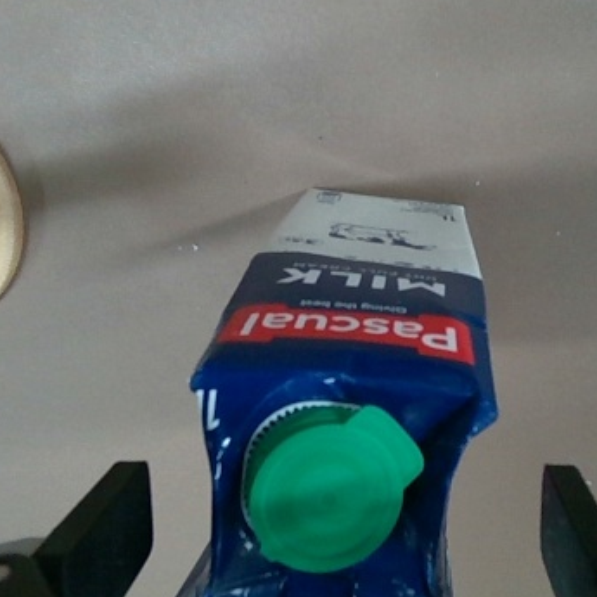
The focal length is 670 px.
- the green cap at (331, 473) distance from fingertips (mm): 42
